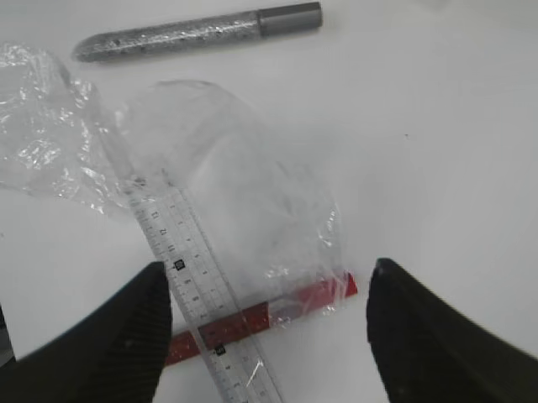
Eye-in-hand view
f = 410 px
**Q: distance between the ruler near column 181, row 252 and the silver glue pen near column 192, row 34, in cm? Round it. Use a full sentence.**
Going straight from the ruler near column 181, row 252 to the silver glue pen near column 192, row 34 covers 12 cm.

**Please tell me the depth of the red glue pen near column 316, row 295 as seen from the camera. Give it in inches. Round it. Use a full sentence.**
In camera coordinates, the red glue pen near column 316, row 295 has a depth of 9 in.

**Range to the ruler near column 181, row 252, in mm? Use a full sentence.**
From the lens, the ruler near column 181, row 252 is about 230 mm away.

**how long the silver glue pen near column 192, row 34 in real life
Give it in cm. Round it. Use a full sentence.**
The estimate for the length of the silver glue pen near column 192, row 34 is 14 cm.

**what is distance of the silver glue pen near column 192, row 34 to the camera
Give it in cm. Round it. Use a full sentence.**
The range from the camera to the silver glue pen near column 192, row 34 is 21 cm.

